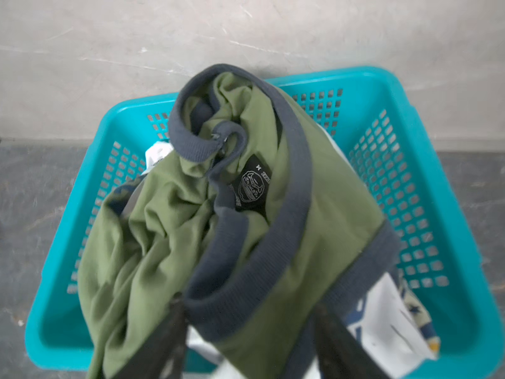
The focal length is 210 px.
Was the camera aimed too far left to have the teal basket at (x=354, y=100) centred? yes
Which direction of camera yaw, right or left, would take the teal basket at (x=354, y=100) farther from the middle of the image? left
